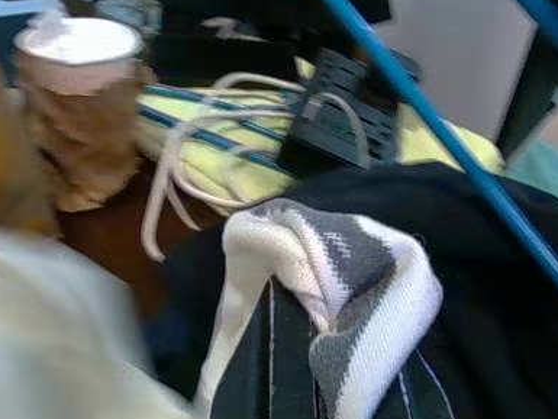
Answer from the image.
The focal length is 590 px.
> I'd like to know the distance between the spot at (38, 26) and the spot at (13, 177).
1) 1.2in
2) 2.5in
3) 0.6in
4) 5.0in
4
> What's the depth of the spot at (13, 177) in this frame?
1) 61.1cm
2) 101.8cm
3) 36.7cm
3
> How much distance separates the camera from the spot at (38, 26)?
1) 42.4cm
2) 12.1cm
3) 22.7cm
1
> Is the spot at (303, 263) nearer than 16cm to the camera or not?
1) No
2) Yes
2
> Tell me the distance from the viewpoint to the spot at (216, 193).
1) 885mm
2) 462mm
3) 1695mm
2
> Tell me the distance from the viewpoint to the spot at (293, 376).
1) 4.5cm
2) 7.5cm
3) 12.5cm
2
